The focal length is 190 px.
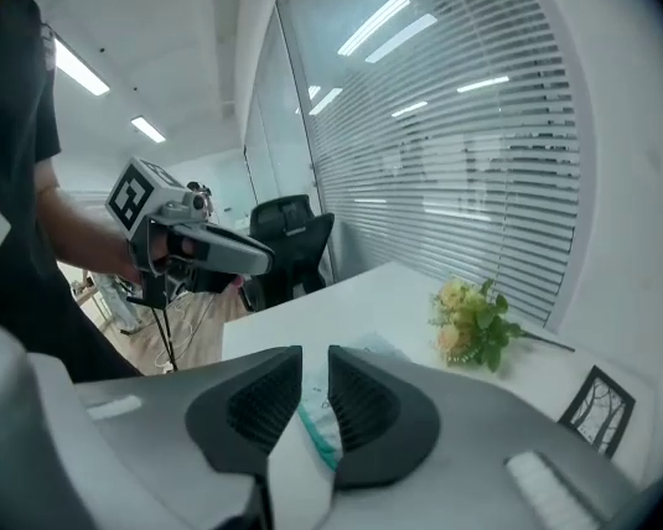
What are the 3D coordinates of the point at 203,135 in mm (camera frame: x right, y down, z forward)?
(-2864, -2941, 3137)

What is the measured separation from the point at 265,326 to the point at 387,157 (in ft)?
2.12

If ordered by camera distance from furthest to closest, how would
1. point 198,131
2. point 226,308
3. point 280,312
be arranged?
point 198,131 > point 226,308 > point 280,312

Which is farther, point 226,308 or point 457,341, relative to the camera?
point 226,308

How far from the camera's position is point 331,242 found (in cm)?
121.0

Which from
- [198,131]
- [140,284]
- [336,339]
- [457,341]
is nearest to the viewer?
[140,284]

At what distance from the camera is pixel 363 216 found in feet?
2.66

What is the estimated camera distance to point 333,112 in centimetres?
68.9

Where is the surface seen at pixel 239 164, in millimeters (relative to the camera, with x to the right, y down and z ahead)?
(-2138, -2380, 3749)

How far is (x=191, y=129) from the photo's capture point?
292.1 cm

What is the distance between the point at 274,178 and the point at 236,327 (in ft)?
6.44

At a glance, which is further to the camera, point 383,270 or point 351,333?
point 383,270

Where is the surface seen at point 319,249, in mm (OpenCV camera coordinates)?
(-69, -86, 1043)

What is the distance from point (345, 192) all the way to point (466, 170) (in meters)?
0.58

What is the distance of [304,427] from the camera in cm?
22.0

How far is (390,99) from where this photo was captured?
0.44m

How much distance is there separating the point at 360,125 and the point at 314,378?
2.604ft

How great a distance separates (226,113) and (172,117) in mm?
1215

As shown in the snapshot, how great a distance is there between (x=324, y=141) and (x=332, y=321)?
2.859ft

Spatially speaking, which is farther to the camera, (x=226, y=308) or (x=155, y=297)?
(x=226, y=308)

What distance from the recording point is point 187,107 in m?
2.32

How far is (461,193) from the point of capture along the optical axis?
1.320 feet

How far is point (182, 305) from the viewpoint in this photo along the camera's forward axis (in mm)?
2310
